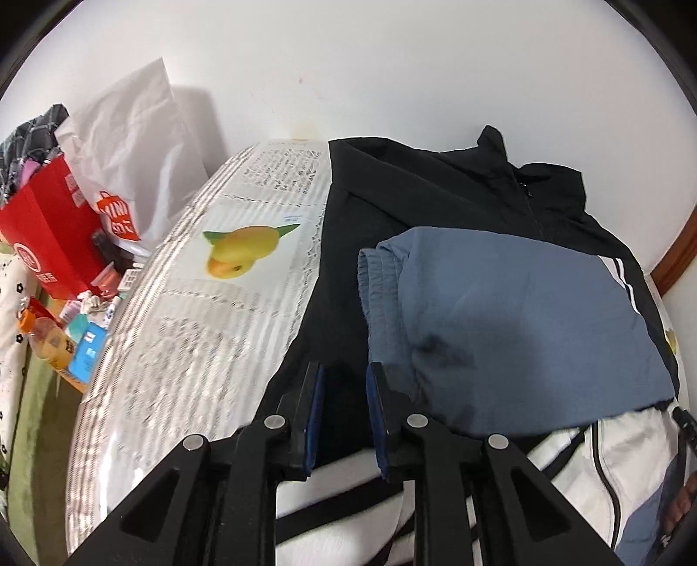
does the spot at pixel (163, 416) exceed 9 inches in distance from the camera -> nope
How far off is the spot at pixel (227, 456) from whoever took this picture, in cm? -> 6.2 centimeters
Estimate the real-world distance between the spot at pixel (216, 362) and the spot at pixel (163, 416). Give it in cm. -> 4.9 centimeters
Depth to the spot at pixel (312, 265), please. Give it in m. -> 0.189 meters
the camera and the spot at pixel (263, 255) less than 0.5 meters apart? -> yep
